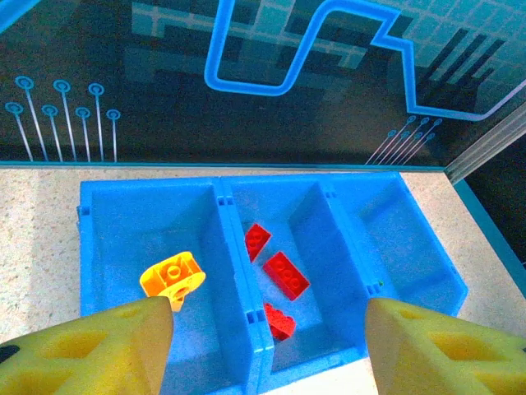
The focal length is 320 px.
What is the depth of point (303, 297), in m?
0.463
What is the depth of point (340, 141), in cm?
61.4
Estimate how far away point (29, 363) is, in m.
0.058
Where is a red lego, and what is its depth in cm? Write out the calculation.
Position in the image: (280, 269)
Edges: (270, 258), (301, 293)
Size in the image = sqrt((301 - 270)^2 + (293 - 258)^2) = 47 px
Actual size ≈ 6.5 cm
Depth = focal length * actual size / size in the image = 320 * 6.5 / 47 = 44.3 cm
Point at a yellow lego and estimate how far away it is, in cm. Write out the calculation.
Position in the image: (176, 276)
Edges: (156, 263), (190, 291)
Size in the image = sqrt((190 - 156)^2 + (291 - 263)^2) = 44 px
Actual size ≈ 5.0 cm
Depth = focal length * actual size / size in the image = 320 * 5.0 / 44 = 36.4 cm
